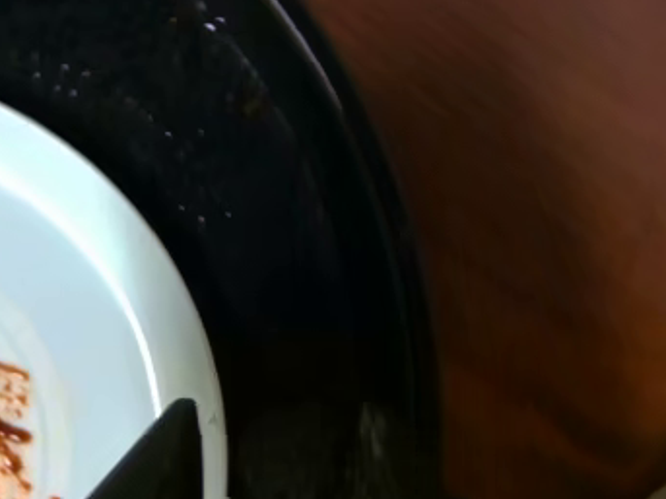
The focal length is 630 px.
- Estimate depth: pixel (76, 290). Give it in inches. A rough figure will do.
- Somewhere near 6 in.
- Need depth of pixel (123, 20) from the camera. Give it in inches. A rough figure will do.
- 7 in.
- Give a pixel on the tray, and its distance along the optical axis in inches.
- (237, 107), 7 in
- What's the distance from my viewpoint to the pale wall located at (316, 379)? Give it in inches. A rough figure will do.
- I don't see a pale wall.
